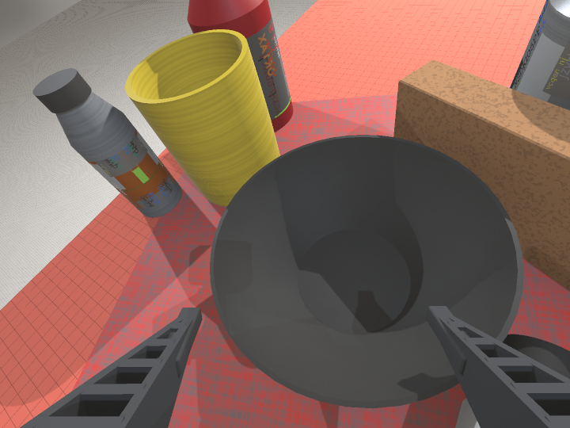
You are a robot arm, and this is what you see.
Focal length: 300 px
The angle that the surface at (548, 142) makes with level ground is 1 degree.
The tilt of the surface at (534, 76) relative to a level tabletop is 90 degrees.
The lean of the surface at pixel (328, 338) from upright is 39 degrees.
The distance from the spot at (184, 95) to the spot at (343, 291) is 15.6 centimeters.
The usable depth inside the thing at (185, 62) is 10.4 centimeters.
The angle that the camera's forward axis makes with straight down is 38 degrees.
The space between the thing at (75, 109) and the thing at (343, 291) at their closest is 9.8 centimeters.
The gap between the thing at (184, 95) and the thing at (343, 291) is 2.9 centimeters.
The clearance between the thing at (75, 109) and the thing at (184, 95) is 1.6 centimeters.
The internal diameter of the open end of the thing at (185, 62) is 8.0 centimeters.
